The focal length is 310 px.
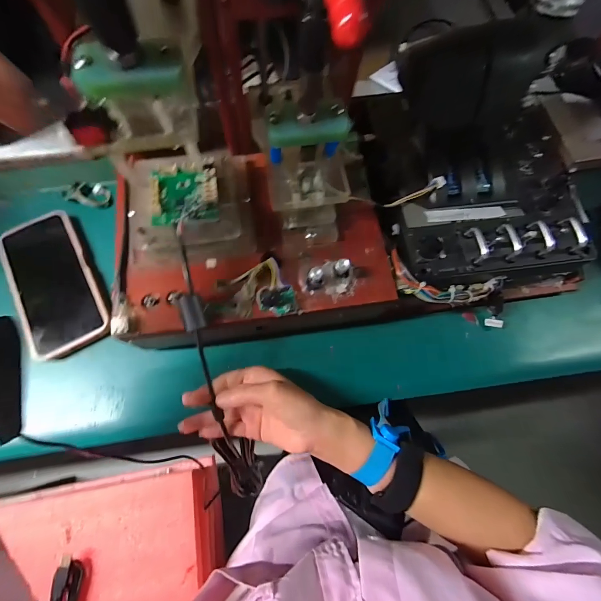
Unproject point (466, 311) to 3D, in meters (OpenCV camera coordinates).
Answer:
(0.187, 0.012, 0.367)

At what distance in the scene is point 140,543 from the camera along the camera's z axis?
410mm

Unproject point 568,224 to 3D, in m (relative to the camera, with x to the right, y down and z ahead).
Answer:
(0.253, -0.073, 0.311)

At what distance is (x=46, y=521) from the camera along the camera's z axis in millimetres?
424

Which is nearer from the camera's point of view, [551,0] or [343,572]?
[343,572]

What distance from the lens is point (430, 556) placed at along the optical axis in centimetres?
23.7

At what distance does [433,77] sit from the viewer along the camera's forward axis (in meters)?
0.294

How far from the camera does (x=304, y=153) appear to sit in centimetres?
26.4

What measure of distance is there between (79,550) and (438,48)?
70.5cm

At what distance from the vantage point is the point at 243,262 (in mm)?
282

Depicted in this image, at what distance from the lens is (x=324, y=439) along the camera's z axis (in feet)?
0.879

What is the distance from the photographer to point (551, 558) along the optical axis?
9.06 inches

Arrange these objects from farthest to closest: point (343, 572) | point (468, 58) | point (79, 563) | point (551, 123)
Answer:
point (551, 123) > point (79, 563) > point (468, 58) > point (343, 572)

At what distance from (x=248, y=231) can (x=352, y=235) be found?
9.8cm

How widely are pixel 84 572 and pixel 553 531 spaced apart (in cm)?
52.2

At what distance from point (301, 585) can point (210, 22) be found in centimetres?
38.6

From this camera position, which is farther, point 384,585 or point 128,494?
point 128,494

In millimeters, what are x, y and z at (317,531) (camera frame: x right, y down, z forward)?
(18, 271, 370)

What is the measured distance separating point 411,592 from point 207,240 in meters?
0.288

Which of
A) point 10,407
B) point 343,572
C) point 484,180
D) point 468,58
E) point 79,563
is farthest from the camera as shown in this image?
point 79,563

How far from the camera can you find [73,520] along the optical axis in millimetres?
412
